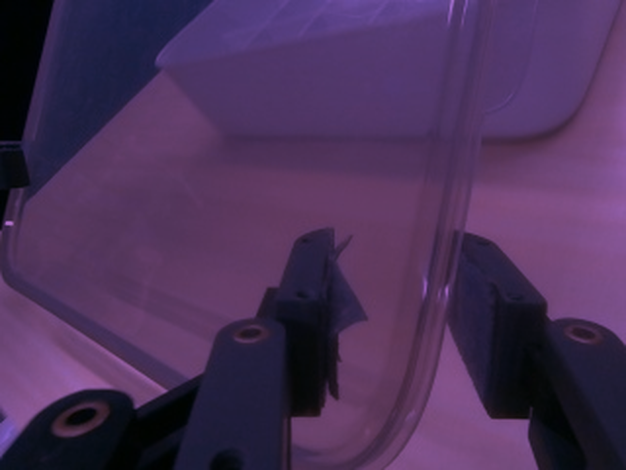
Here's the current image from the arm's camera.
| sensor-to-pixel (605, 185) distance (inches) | 7.1 |
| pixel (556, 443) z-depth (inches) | 2.4 |
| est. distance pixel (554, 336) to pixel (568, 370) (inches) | 0.3 |
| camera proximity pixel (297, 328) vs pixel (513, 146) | pixel (297, 328) |
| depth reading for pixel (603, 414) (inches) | 1.9 |
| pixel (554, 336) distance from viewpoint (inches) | 2.6 |
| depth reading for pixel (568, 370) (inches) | 2.3 |
